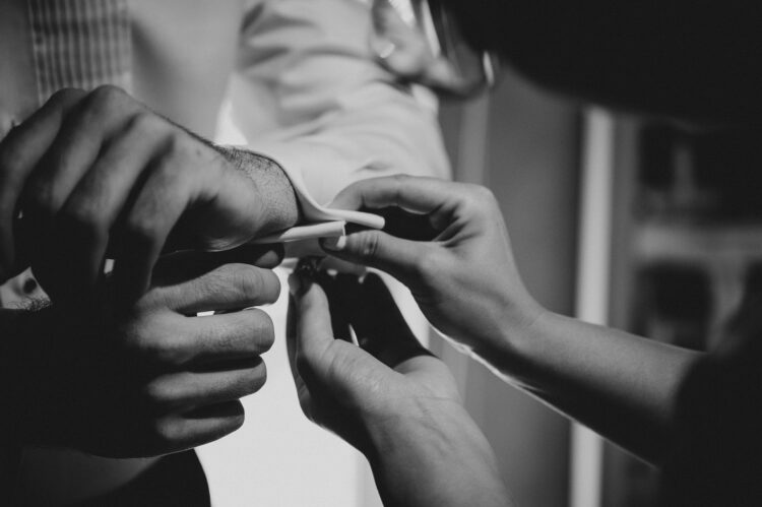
Between the shirt cuff at (309, 204) and the spot at pixel (564, 16), the one that lies farther from the camera is the spot at pixel (564, 16).
Between the spot at pixel (193, 169) and the shirt cuff at (309, 204), the distance is 0.085 metres.
The spot at pixel (109, 151) has a depth from the camera of 0.239 metres.
Of the spot at pixel (344, 271) and the spot at pixel (193, 169), the one sitting further away is the spot at pixel (344, 271).
The distance of the spot at pixel (564, 16) from the spot at pixel (344, 271) is about 0.235 metres.
